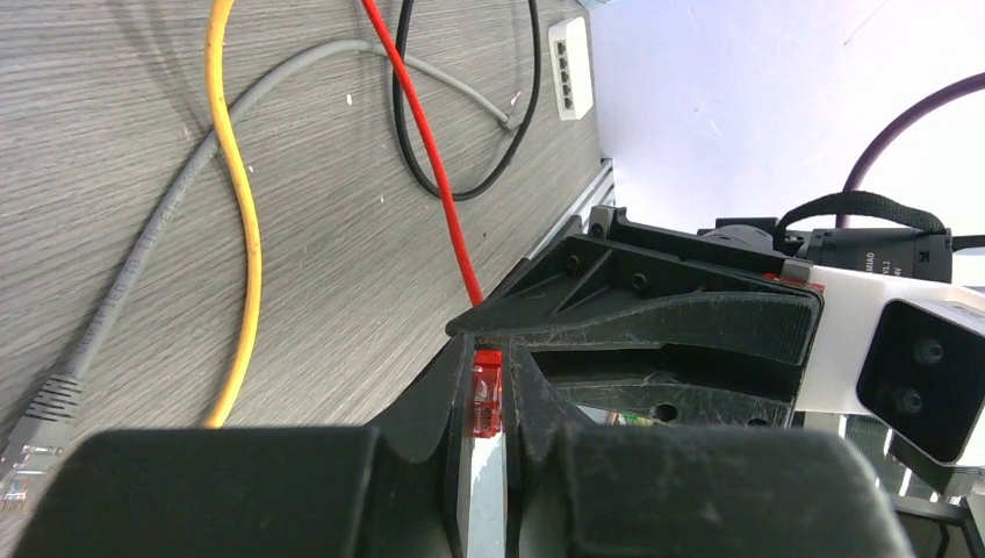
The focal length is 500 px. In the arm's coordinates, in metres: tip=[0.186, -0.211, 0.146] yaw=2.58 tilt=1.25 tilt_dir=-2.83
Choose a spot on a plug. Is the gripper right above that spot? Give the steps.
Plug: at (38, 438)
Where the gripper would land: (194, 313)
Error right in the image ~ -0.056 m
Error up in the image ~ -0.035 m
Image right, in the arm's axes = (cos(yaw), sin(yaw)) = (cos(2.58), sin(2.58)) = (-0.846, 0.533)
Image up, in the arm's axes = (-sin(yaw), cos(yaw)) = (-0.533, -0.846)
Move = error right * image right + error up * image up = -0.056 * (-0.846, 0.533) + (-0.035) * (-0.533, -0.846) = (0.066, 0.000) m
Goal = tip + move = (0.186, -0.211) + (0.066, 0.000) = (0.252, -0.211) m
Length of the move = sqrt(0.066**2 + 0.000**2) = 0.066 m
Lined up (within 0.02 m)? 0.066 >= 0.02, so no
